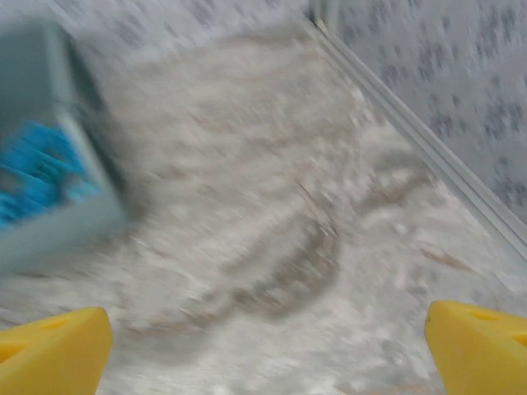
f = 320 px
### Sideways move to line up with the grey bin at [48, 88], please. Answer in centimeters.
To be in line with the grey bin at [48, 88], the fingertips should slide 27.2 centimeters left.

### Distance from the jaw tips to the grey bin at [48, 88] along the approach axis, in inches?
Depth-wise, along the approach, the grey bin at [48, 88] lies in front of the fingers by 13.9 inches.

